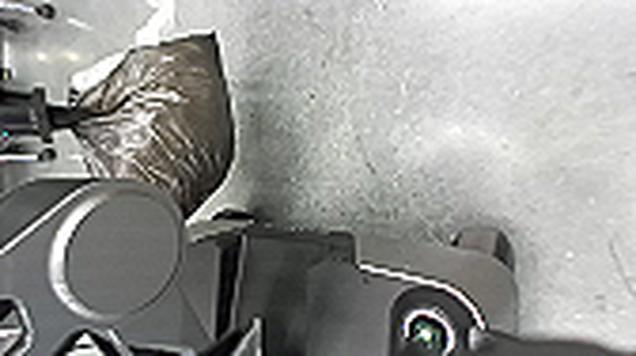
Point [505, 229] appears at a camera distance of 58 cm.
Point [338, 195] appears at a camera distance of 76 cm.
Point [104, 107] appears at a camera distance of 58 cm.
Point [300, 274] appears at a camera distance of 55 cm.
Point [535, 259] appears at a camera distance of 55 cm.
Point [353, 301] appears at a camera distance of 44 cm.
The scene depth at point [365, 282] is 43 cm.
The 3D distance between point [505, 229] and point [338, 195] comes to 33 cm.
